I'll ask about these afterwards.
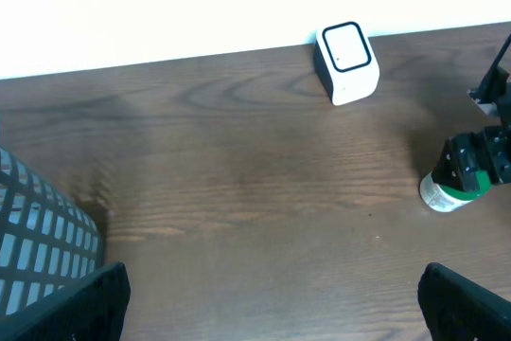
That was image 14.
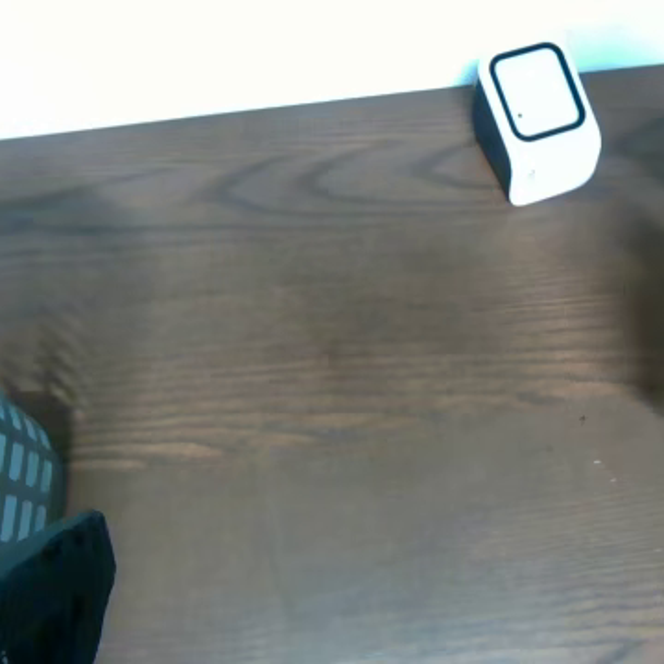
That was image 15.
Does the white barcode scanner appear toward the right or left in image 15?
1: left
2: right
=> 2
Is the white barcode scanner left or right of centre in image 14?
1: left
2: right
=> 2
